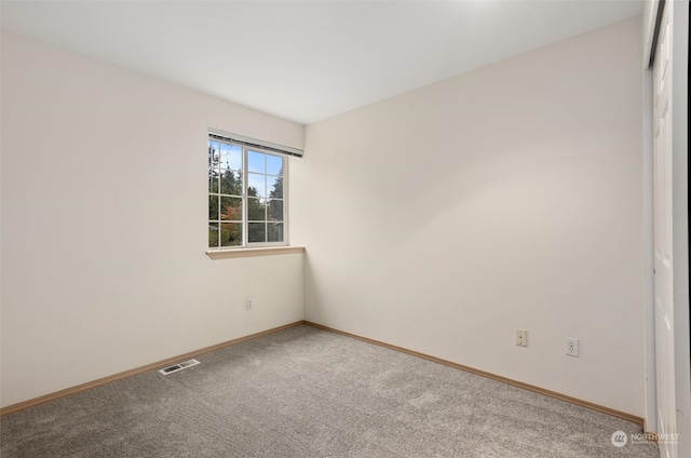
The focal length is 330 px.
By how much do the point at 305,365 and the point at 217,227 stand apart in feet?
5.22

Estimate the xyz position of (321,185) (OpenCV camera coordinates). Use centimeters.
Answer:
(-27, -49, 373)

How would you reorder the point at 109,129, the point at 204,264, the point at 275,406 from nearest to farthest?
1. the point at 275,406
2. the point at 109,129
3. the point at 204,264

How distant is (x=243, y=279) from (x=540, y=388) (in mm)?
2663

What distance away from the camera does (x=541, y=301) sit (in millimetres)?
2270

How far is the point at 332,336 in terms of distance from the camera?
348 cm

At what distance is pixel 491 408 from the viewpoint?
206 centimetres

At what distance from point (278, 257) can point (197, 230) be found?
94cm

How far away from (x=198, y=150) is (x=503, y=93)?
8.50 feet

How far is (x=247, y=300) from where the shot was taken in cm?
336

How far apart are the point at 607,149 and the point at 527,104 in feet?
1.94

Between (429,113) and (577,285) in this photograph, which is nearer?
(577,285)

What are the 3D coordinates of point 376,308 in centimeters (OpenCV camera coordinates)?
(30, 78, 325)

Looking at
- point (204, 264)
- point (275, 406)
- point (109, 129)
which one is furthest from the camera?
point (204, 264)

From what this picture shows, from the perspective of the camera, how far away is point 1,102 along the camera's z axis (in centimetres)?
204

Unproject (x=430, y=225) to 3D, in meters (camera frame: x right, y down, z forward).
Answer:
(0.73, -0.03, 2.84)

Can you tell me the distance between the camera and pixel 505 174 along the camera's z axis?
2.42 m

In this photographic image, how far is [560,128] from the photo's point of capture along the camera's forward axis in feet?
7.16

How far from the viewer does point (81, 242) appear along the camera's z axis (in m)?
2.34

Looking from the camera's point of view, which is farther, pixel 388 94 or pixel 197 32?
pixel 388 94

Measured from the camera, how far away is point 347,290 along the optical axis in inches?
138

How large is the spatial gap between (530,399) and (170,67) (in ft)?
11.5

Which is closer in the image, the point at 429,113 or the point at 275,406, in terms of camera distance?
the point at 275,406
